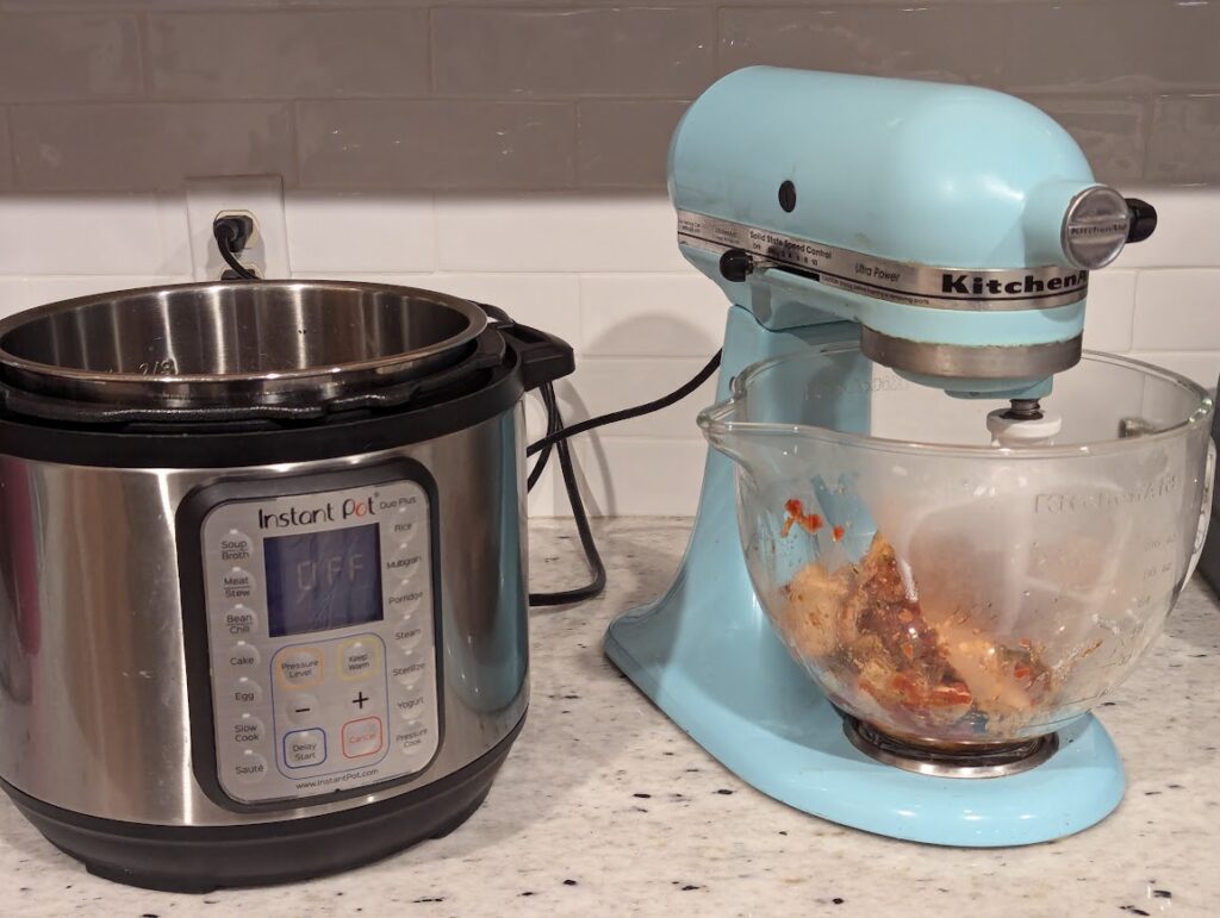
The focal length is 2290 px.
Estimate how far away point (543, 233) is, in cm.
157.2
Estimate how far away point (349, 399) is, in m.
1.056
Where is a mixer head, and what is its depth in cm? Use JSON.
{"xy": [901, 220], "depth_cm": 107.8}
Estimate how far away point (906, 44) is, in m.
1.509
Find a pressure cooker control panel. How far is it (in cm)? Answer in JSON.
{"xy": [319, 639], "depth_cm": 107.4}
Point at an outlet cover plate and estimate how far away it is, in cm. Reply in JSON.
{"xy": [238, 200], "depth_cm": 156.5}
